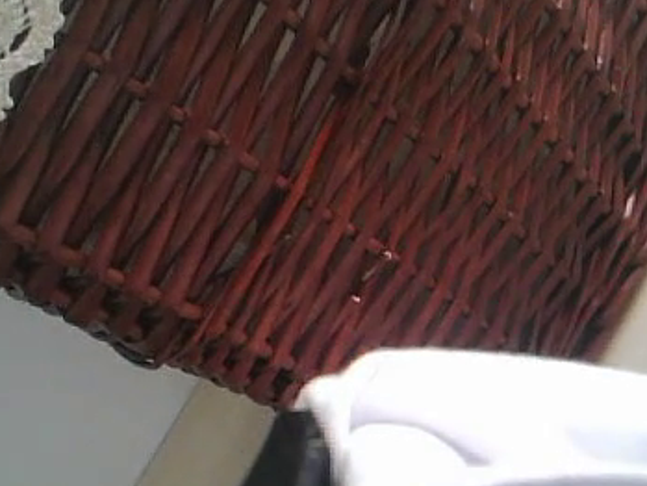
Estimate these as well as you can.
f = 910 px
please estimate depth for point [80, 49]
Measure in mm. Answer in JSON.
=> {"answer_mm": 237}
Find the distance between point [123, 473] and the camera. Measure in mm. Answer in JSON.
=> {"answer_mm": 627}
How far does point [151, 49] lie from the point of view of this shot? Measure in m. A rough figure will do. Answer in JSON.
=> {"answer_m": 0.25}
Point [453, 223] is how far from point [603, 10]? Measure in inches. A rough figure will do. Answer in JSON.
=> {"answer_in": 4}
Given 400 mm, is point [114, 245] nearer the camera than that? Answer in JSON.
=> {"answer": true}
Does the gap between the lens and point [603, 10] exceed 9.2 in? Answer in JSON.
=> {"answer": true}
